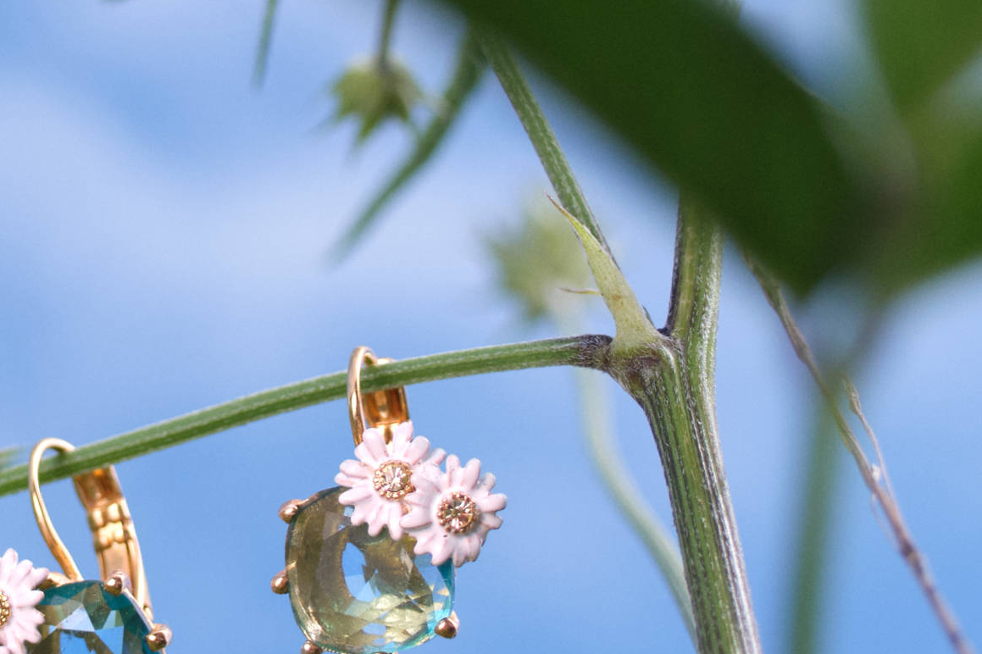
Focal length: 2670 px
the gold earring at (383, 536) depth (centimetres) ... 20.7
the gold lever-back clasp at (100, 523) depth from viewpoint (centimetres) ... 22.5
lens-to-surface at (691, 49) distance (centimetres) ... 11.5
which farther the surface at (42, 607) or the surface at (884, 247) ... surface at (42, 607)
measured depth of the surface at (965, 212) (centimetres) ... 11.5
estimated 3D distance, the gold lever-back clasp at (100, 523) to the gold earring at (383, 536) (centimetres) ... 2.9
